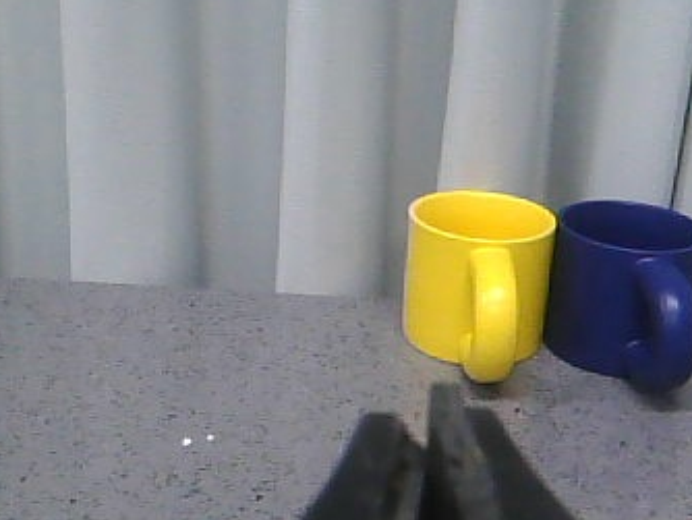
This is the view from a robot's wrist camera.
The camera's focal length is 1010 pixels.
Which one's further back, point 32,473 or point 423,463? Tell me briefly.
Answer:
Point 32,473.
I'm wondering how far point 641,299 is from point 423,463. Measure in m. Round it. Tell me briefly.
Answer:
Best guess: 0.47 m.
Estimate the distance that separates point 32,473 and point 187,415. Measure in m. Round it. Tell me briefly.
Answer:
Roughly 0.08 m.
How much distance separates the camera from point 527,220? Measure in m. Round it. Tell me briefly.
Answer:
About 0.62 m.
